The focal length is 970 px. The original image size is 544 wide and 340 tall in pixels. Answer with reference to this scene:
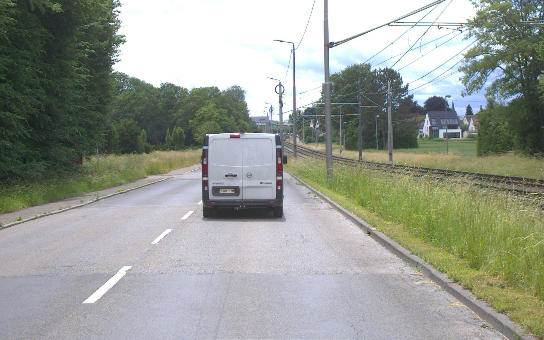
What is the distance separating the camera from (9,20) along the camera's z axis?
2961cm

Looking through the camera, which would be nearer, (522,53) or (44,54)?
(44,54)

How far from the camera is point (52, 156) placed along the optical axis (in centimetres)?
4203

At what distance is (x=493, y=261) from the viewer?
11648mm

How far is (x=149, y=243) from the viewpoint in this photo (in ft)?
50.6

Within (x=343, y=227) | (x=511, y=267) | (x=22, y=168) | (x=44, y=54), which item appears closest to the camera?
(x=511, y=267)

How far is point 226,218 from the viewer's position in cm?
2148

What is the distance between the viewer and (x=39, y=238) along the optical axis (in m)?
17.1

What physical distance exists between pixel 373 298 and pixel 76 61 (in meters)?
33.5

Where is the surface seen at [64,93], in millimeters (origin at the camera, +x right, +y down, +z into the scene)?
(-9105, -3206, 42939)

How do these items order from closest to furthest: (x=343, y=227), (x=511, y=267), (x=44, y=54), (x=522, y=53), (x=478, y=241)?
(x=511, y=267) → (x=478, y=241) → (x=343, y=227) → (x=44, y=54) → (x=522, y=53)

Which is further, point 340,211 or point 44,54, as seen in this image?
point 44,54

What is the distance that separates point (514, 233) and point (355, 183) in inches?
679

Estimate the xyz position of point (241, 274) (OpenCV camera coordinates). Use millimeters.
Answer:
(-345, 1306, 11810)

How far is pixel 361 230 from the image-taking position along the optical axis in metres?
18.8

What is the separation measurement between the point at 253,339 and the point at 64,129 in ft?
120

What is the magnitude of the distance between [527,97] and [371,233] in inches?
2469

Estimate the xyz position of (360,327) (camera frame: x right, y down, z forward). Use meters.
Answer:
(0.79, 1.40, 8.47)

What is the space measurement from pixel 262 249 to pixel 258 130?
22.6 feet

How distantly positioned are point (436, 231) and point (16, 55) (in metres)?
20.4

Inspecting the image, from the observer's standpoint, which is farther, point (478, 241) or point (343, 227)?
point (343, 227)

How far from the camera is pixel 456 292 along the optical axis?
34.0 feet

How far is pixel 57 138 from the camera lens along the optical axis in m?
41.8
